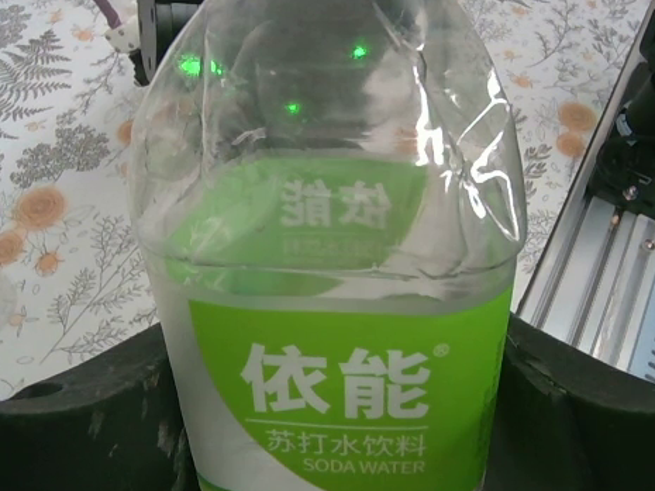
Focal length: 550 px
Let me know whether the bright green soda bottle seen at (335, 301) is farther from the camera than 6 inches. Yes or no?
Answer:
no
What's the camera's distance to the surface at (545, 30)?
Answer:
23.9 inches
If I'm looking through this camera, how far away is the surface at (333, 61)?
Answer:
3.0 inches
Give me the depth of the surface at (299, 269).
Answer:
3.0 inches
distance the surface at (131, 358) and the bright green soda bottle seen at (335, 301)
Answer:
1.6 inches
